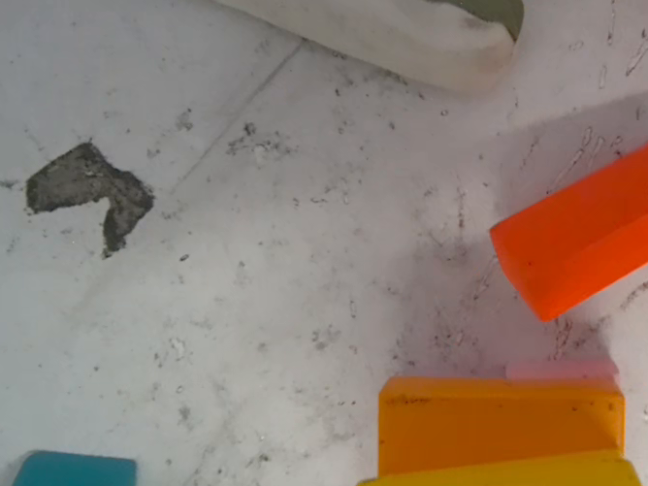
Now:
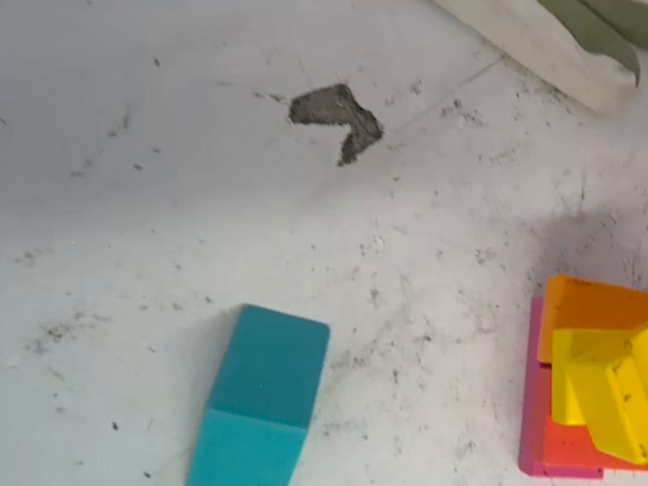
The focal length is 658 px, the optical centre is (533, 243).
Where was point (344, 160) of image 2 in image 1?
[111, 247]
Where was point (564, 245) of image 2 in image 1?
[441, 302]
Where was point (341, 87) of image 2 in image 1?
[86, 148]
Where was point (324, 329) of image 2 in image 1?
[130, 466]
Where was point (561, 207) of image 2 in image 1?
[429, 246]
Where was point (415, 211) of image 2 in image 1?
[218, 297]
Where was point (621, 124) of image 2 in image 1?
[512, 96]
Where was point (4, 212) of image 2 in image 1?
out of view
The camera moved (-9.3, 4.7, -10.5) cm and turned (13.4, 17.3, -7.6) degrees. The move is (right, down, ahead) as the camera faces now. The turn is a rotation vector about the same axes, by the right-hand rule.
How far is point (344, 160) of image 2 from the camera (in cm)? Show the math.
Same point in image 1: (111, 247)
Lens distortion: small
Corrected for the turn = (111, 247) rotated by (-13.4, -17.3, 7.6) degrees = (-273, 338)
Shift in x = -273 − 344 = -617 px
Pixels from centre = -273 − 533 = -806 px
Depth = (focal length × move right − pixels from centre × move ahead) ÷ shift = (658 × (-9.3) − (-806) × (-10.5)) ÷ (-617) = (-6119.4 − 8463) ÷ (-617) = -14582.4 ÷ (-617) = 23.6 cm
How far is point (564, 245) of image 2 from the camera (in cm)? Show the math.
Same point in image 1: (441, 302)
Lens distortion: small
Corrected for the turn = (441, 302) rotated by (-13.4, -17.3, 7.6) degrees = (192, 449)
Shift in x = 192 − 564 = -372 px
Pixels from centre = 192 − 533 = -341 px
Depth = (focal length × move right − pixels from centre × move ahead) ÷ shift = (658 × (-9.3) − (-341) × (-10.5)) ÷ (-372) = (-6119.4 − 3580.5) ÷ (-372) = -9699.9 ÷ (-372) = 26.1 cm
